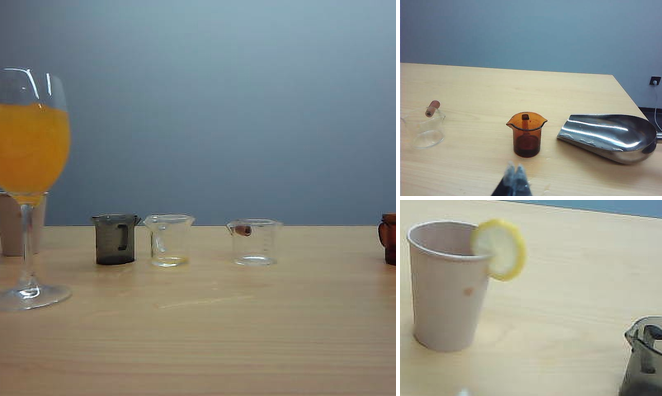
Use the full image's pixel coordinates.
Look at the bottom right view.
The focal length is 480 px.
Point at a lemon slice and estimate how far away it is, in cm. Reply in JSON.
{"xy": [501, 249], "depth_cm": 36.1}
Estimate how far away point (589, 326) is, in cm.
46.8
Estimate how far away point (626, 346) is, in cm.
44.4
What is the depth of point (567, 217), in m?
0.752
